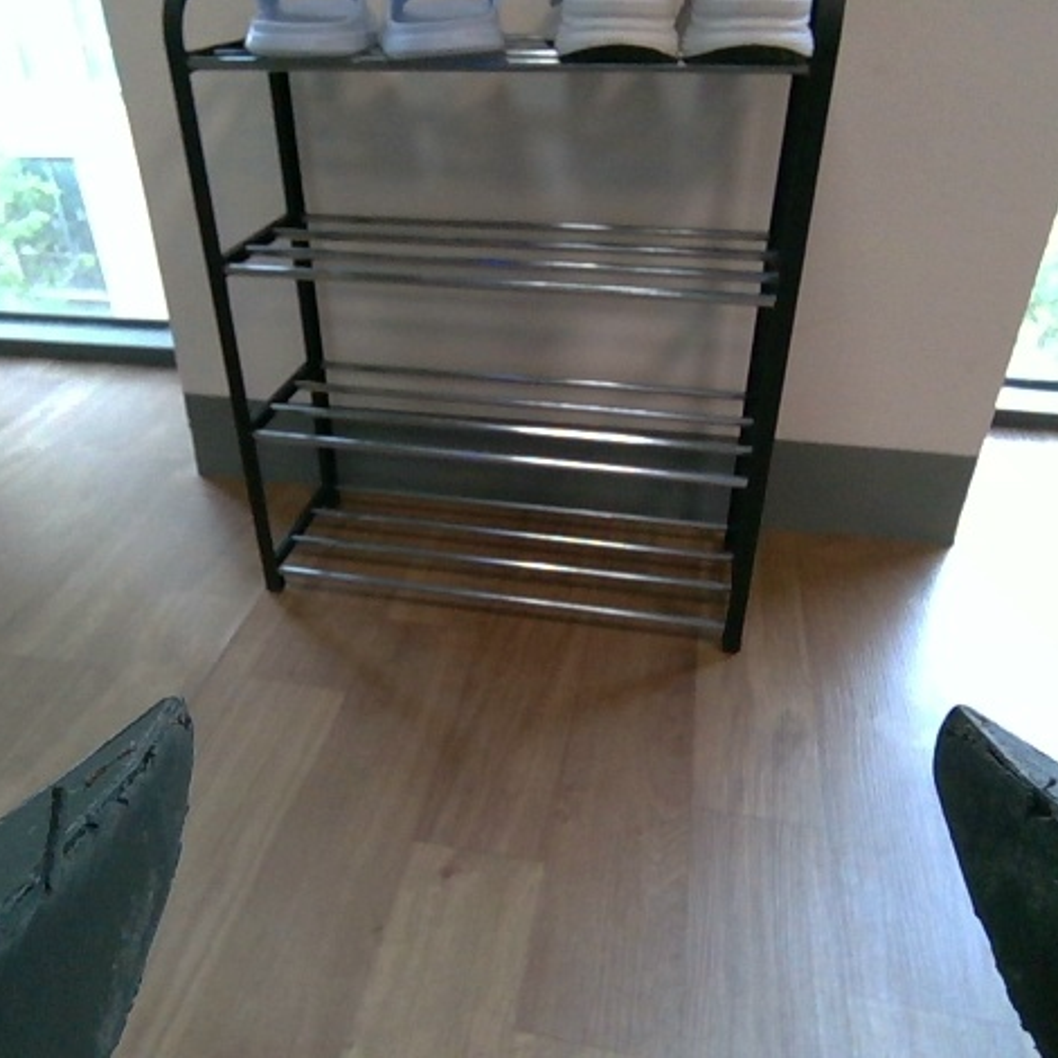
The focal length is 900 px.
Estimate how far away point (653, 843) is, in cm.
71.7
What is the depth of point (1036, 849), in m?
0.082
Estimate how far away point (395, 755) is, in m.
0.802
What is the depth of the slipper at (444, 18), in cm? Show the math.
Actual size ≈ 8.3 cm
Endpoints: (388, 18), (498, 18)
Size in the image = 498 − 388 = 110 px
Distance from the camera = focal length × actual size / size in the image = 900 × 8.3 / 110 = 67.9 cm
